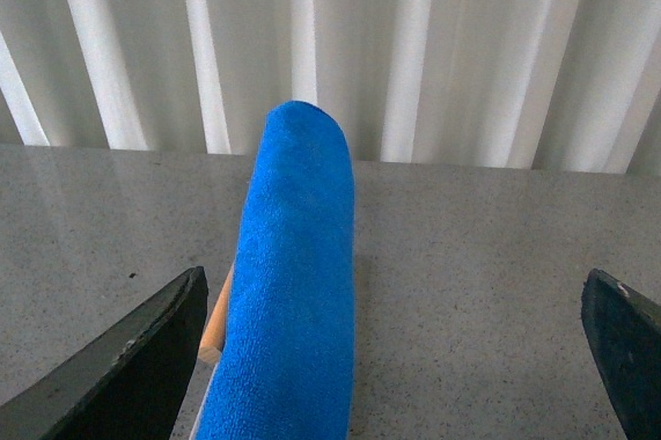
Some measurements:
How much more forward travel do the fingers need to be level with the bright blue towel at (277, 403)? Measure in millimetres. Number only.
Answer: 63
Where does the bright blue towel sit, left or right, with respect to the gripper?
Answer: left
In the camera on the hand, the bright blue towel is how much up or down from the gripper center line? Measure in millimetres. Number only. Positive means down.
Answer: 130
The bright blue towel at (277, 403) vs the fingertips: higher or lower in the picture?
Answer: lower
